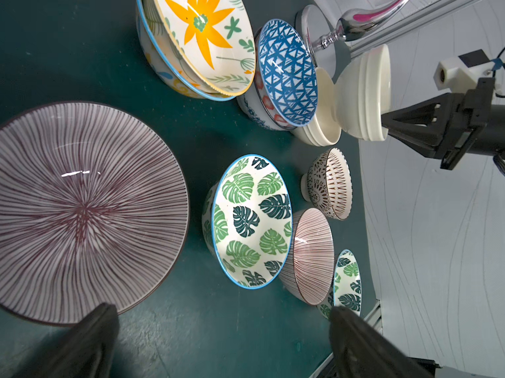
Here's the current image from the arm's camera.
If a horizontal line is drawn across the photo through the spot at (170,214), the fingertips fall below it.
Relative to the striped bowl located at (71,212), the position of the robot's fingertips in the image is lower.
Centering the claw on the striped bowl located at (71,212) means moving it 10.2cm left and 1.0cm up.
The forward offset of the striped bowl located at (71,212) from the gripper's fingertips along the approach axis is 6.5cm.
